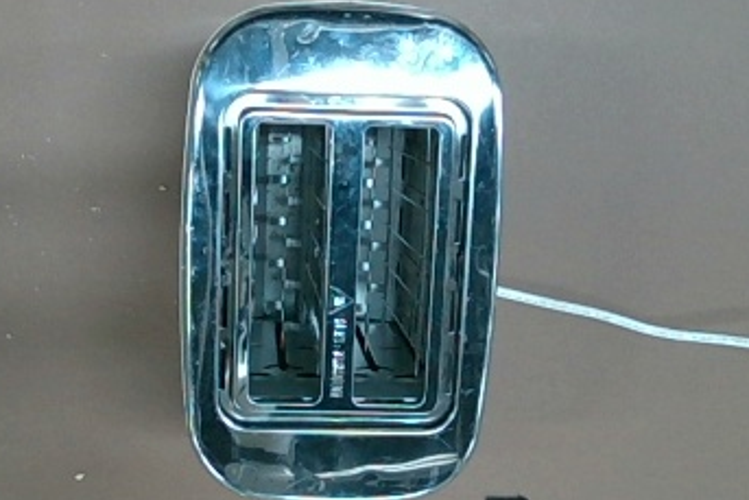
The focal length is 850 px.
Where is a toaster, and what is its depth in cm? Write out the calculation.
Pixel: (341, 269)
Edge pixels: (182, 248), (496, 261)
Size in the image = sqrt((496 - 182)^2 + (261 - 248)^2) = 314 px
Physical size ≈ 15.5 cm
Depth = focal length * physical size / size in the image = 850 * 15.5 / 314 = 42.0 cm
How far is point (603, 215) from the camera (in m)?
0.59
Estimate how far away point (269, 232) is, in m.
0.52
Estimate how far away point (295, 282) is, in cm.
51.6
